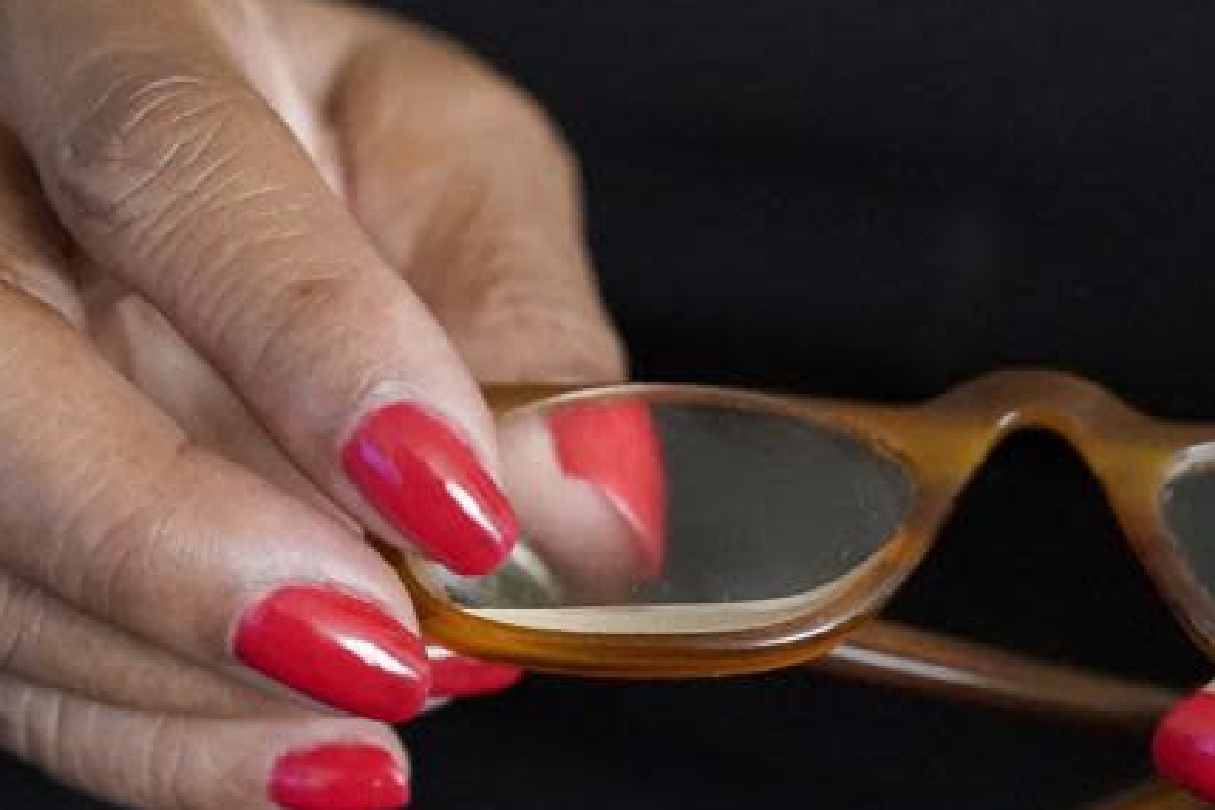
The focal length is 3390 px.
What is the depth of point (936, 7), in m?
0.474
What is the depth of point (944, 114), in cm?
47.5
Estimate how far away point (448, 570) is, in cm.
33.5
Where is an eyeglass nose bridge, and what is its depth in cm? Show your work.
Pixel: (1046, 406)
Opposite edges: (941, 395), (1156, 420)
Size in the image = √((1156 − 941)² + (420 − 395)²) = 216 px
True size ≈ 2.4 cm
Depth = focal length × true size / size in the image = 3390 × 2.4 / 216 = 37.7 cm
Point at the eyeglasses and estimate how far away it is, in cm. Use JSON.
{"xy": [876, 497], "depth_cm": 36.0}
